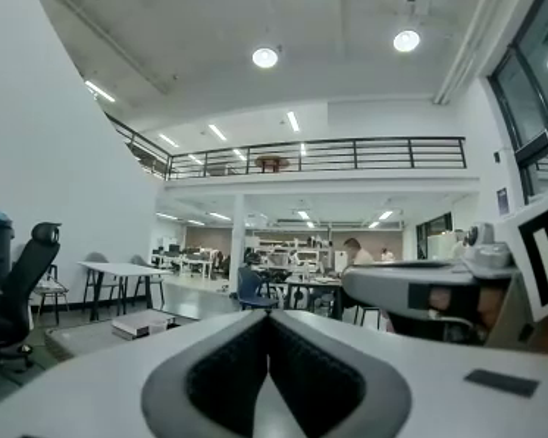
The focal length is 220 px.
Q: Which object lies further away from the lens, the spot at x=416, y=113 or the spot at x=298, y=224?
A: spot at x=298, y=224
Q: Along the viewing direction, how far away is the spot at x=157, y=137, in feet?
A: 26.4
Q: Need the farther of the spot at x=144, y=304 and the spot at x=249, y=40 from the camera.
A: spot at x=249, y=40
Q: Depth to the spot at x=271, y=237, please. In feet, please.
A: 20.3
